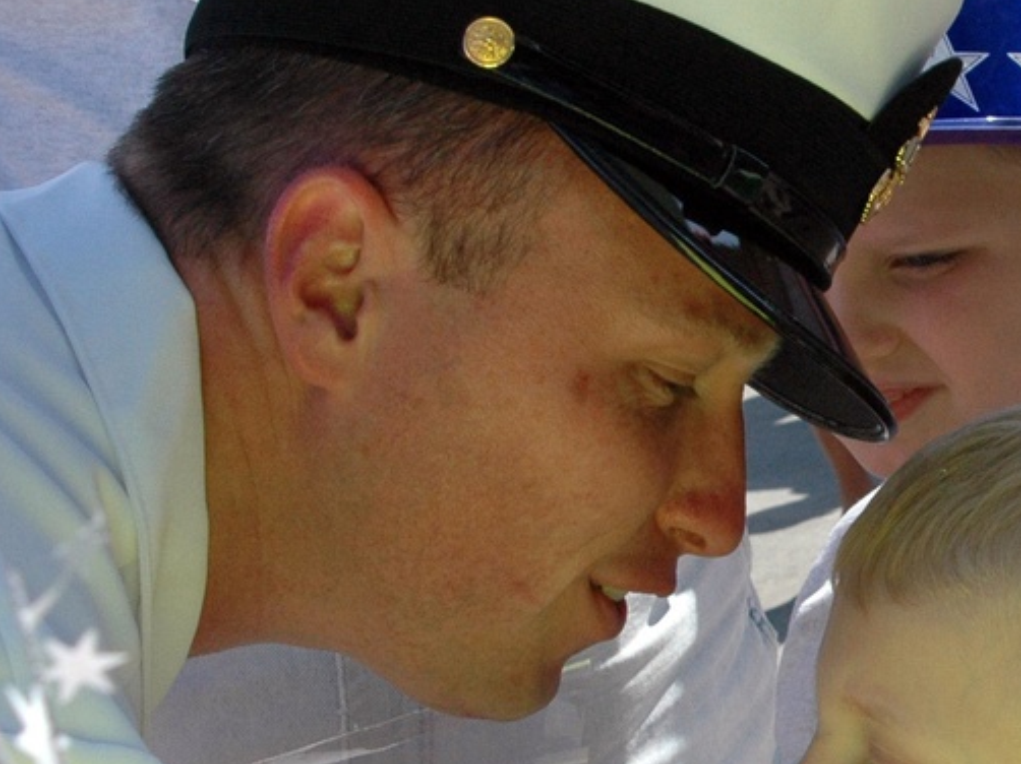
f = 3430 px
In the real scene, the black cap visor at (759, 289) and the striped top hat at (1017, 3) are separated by 32.7cm, point to point.
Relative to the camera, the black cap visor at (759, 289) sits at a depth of 111.0cm.
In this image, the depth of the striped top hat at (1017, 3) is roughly 138.3cm.
